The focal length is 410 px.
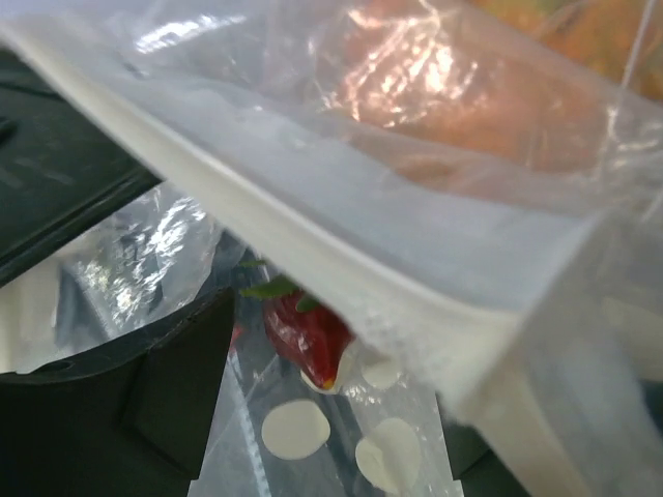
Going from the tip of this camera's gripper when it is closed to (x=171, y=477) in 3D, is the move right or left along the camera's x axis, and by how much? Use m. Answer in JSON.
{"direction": "left", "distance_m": 0.035}

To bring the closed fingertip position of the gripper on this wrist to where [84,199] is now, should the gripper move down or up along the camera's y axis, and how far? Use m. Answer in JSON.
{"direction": "up", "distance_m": 0.028}

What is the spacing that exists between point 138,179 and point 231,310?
0.072 metres

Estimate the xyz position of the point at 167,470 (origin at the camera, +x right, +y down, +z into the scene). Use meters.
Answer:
(-0.038, 0.051, 0.092)

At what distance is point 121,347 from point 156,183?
0.119ft

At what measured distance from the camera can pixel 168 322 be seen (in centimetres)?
10.4

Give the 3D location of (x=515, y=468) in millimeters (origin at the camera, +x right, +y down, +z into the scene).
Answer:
(34, 41, 74)

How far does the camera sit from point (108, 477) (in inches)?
2.86

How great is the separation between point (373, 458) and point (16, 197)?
9.81 inches

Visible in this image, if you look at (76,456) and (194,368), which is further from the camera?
(194,368)

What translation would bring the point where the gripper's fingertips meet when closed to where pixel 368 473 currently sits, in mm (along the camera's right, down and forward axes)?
(26, 130, 115)

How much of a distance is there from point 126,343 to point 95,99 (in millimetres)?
52

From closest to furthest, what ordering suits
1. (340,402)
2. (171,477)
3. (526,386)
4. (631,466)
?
1. (631,466)
2. (526,386)
3. (171,477)
4. (340,402)

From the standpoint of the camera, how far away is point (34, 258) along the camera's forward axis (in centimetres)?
8.6

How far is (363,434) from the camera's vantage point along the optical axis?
268 mm

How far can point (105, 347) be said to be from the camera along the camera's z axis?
83mm

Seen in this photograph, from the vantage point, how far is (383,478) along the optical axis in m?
0.253

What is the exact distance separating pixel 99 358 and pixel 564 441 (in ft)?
0.271

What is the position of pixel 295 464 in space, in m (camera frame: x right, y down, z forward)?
(-0.030, 0.175, 0.326)

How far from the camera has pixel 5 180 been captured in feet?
0.260

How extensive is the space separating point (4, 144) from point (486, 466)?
0.119 meters

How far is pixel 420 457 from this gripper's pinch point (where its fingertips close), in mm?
141

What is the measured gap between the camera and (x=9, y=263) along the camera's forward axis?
8.4cm

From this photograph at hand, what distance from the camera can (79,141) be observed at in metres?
0.078

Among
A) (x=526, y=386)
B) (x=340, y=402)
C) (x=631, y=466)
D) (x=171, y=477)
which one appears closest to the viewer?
(x=631, y=466)

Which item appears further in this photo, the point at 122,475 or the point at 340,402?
the point at 340,402

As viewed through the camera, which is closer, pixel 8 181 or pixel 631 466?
pixel 631 466
